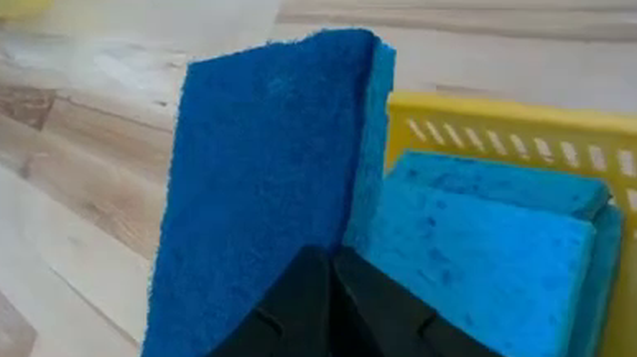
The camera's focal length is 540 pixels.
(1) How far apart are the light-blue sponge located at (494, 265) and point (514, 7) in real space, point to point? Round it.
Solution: The actual distance between the light-blue sponge located at (494, 265) and point (514, 7) is close to 14 cm.
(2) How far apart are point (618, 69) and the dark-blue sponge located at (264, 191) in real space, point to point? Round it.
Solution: The actual distance between point (618, 69) and the dark-blue sponge located at (264, 191) is close to 16 cm.
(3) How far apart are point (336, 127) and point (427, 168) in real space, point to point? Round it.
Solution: The actual distance between point (336, 127) and point (427, 168) is close to 8 cm.
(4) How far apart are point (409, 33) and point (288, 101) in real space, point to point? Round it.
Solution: The actual distance between point (409, 33) and point (288, 101) is close to 16 cm.
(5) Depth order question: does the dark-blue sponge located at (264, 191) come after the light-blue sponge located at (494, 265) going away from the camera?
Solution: No
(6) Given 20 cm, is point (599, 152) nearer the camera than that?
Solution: Yes
